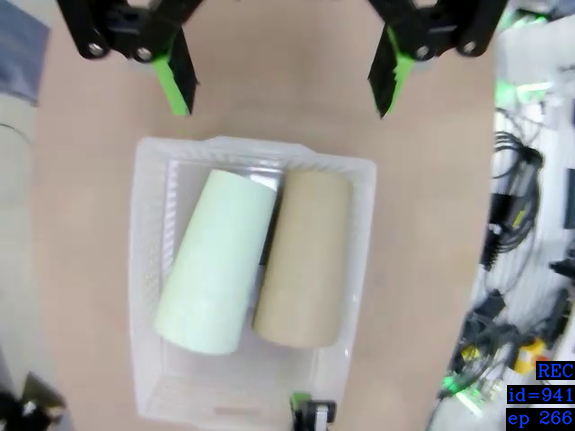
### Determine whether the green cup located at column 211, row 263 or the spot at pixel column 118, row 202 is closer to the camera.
The green cup located at column 211, row 263.

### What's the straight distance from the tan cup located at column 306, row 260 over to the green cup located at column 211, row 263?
8.0 cm.

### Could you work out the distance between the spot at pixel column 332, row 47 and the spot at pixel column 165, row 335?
34.0 cm.

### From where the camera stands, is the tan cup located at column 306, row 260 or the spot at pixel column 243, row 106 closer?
The tan cup located at column 306, row 260.

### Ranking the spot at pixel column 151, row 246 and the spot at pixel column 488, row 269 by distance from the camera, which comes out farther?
The spot at pixel column 488, row 269.

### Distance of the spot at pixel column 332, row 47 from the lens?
33.4 cm.

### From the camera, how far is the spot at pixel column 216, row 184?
27.5 cm.

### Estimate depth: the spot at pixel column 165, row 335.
25.3 cm.

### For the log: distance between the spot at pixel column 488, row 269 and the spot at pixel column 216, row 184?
52.5 cm.

